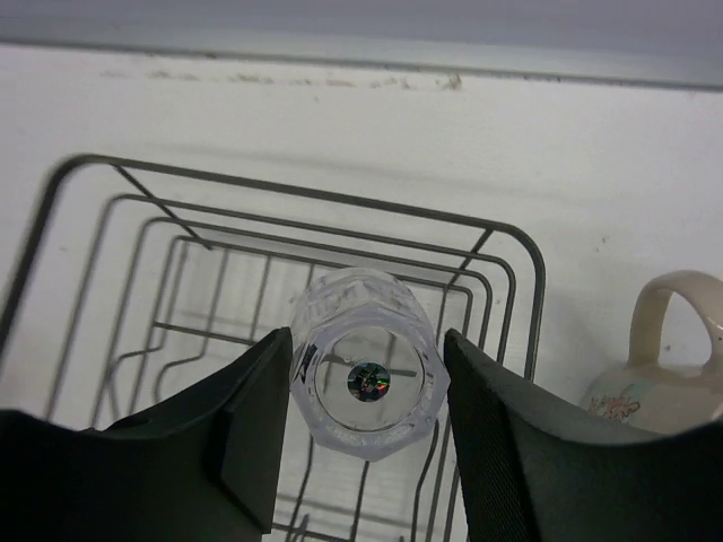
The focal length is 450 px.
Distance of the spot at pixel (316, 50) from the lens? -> The camera is 35.2 cm from the spot at pixel (316, 50).
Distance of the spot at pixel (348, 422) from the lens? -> The camera is 13.7 cm from the spot at pixel (348, 422).
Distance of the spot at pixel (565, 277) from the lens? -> The camera is 30.7 cm from the spot at pixel (565, 277).
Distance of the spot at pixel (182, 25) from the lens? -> The camera is 36.7 cm from the spot at pixel (182, 25).
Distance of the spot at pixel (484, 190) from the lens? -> The camera is 32.0 cm from the spot at pixel (484, 190).
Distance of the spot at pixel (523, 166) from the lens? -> The camera is 32.0 cm from the spot at pixel (523, 166).
